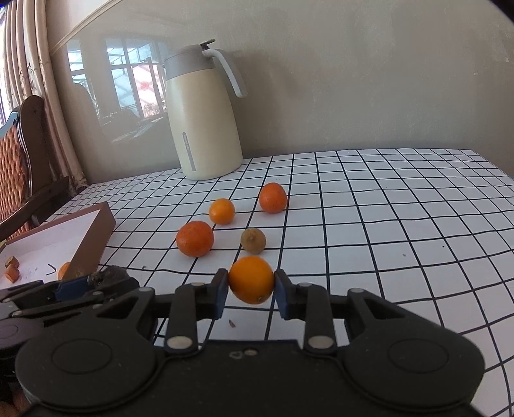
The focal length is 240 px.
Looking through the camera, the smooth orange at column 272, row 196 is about 29 cm away.
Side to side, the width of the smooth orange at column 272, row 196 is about 4 cm.
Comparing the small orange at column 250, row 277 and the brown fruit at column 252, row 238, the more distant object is the brown fruit.
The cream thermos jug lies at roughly 40 cm from the camera.
